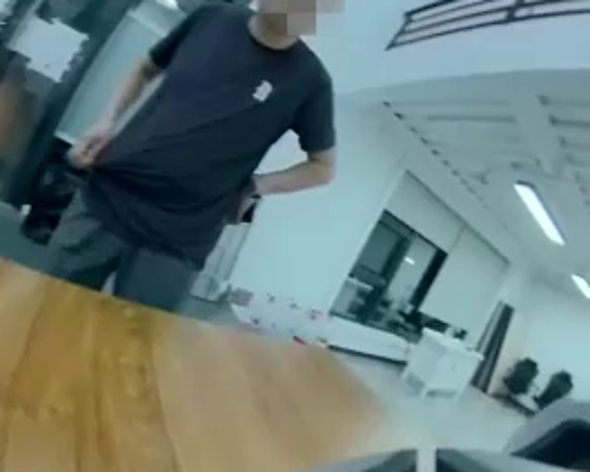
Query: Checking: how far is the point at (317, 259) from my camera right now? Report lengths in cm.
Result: 342.2 cm
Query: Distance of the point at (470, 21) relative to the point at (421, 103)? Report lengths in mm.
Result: 803 mm
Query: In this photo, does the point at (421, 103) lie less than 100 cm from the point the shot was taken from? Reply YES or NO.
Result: NO
